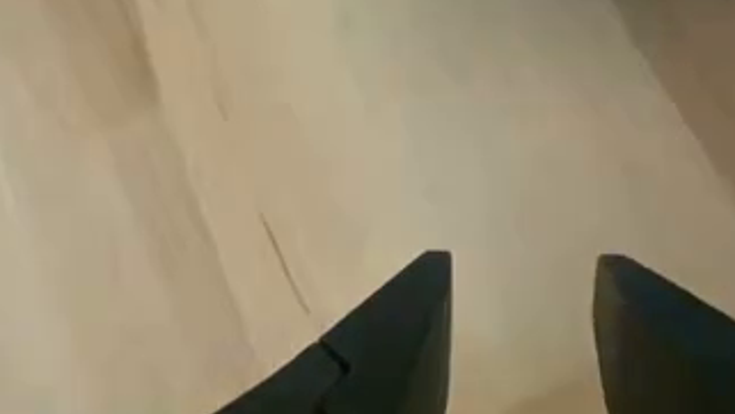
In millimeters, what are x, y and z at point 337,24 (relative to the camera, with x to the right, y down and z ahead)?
(-7, -46, 185)

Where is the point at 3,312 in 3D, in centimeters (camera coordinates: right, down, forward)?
(-8.9, 2.5, 19.9)

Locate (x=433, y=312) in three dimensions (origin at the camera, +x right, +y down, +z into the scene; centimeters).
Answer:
(0.8, 1.2, 8.4)

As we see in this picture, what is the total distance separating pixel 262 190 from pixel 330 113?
0.025 m

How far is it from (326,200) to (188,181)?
0.118ft

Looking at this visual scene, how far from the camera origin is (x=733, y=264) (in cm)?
15.1

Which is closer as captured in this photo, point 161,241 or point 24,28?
point 161,241

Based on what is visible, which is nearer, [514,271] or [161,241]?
[514,271]

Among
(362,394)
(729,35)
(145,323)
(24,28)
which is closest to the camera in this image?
(362,394)

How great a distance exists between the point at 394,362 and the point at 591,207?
0.335ft

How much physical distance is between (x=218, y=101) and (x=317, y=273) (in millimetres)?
51

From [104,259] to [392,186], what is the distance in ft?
0.243

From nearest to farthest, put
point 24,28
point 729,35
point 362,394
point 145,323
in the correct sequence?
point 362,394
point 729,35
point 145,323
point 24,28

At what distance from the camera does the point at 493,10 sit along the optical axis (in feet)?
0.572

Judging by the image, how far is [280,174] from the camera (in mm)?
183

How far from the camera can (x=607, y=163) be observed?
16.1 centimetres

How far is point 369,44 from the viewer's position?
18.2 centimetres

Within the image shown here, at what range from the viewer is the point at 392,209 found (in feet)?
0.572

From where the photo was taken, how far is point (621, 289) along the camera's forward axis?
0.089 m

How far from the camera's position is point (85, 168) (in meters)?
0.199

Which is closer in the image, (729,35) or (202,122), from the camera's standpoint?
(729,35)

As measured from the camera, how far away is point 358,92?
0.181 meters

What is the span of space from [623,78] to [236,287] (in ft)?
0.336
